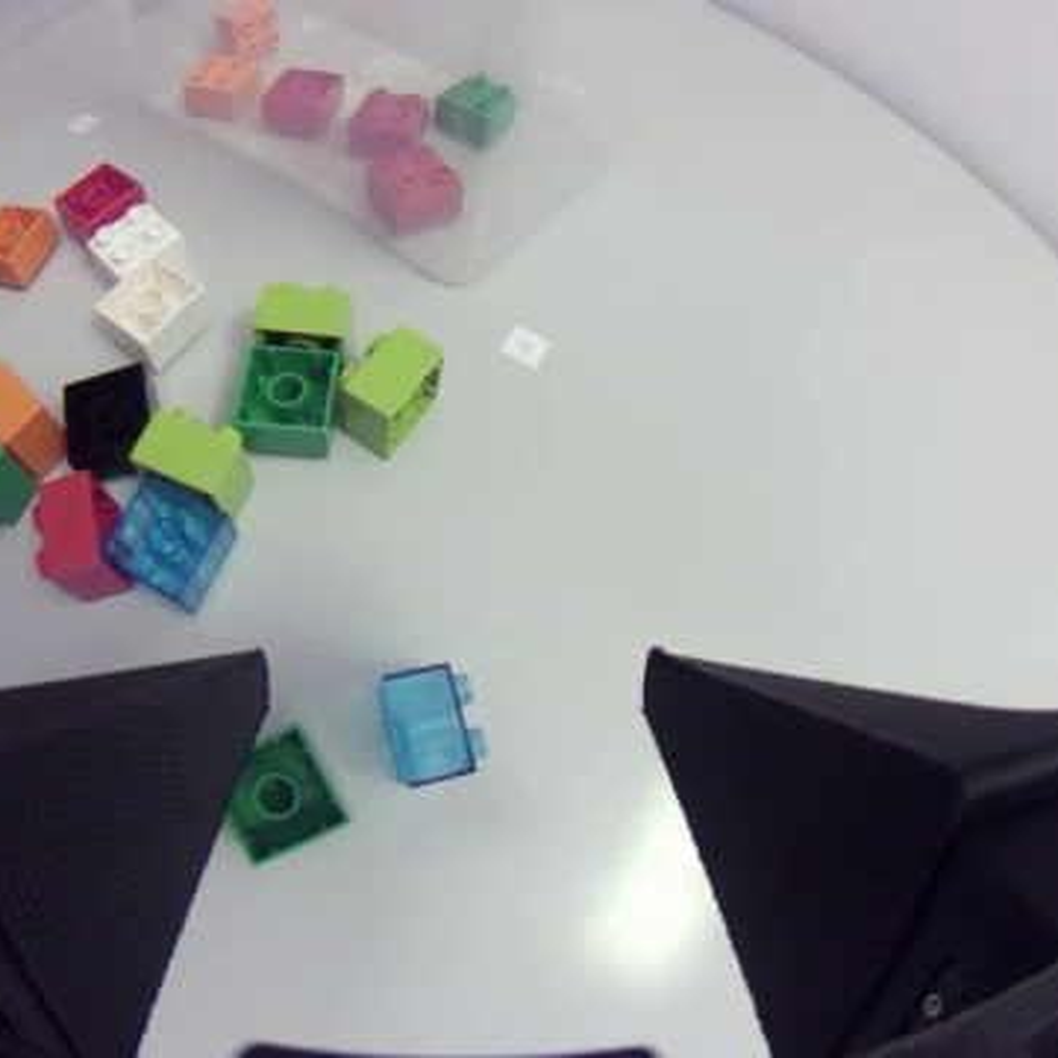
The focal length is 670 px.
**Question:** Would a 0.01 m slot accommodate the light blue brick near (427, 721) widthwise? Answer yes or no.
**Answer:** No

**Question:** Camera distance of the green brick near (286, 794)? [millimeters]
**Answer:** 173 mm

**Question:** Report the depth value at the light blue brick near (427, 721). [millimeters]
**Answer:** 171 mm

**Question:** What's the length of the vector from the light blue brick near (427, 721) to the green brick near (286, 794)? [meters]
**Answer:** 0.05 m

